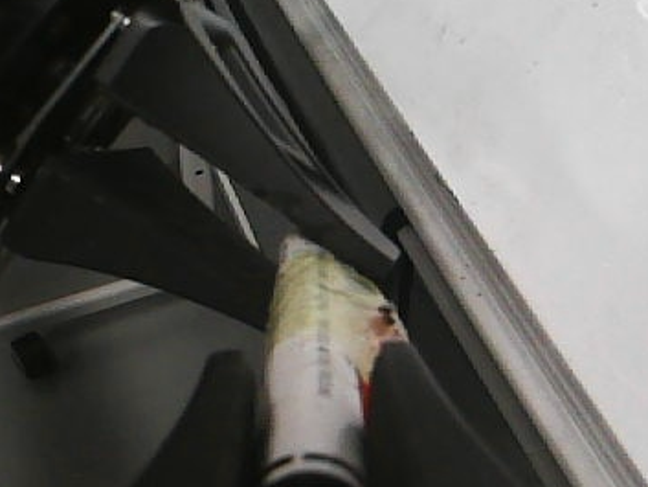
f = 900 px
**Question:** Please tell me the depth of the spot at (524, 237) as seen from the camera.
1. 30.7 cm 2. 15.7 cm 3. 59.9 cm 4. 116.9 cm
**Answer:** 1.

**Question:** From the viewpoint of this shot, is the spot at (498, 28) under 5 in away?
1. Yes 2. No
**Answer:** 2.

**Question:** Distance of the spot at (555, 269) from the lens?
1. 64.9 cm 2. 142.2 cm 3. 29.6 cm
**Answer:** 3.

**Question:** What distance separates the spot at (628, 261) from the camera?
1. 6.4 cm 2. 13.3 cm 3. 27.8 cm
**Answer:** 3.

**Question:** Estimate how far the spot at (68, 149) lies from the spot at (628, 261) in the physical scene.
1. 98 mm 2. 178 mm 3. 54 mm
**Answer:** 2.

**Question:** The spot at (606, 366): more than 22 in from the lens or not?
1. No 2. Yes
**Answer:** 1.

